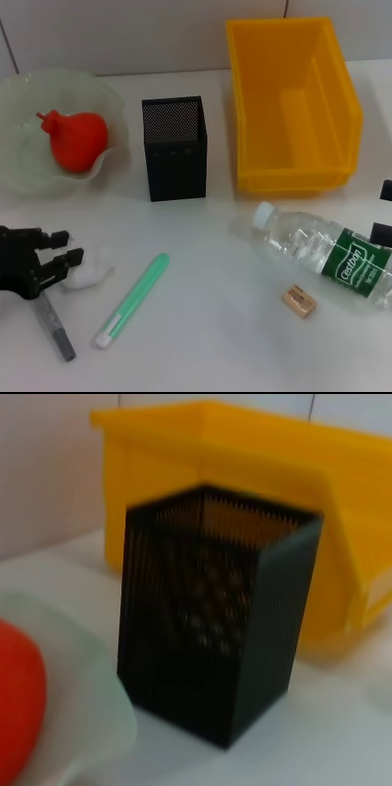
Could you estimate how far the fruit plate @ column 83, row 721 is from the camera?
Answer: 25.6 cm.
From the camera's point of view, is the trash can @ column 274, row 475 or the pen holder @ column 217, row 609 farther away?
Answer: The trash can.
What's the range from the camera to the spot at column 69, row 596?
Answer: 44.5 cm.
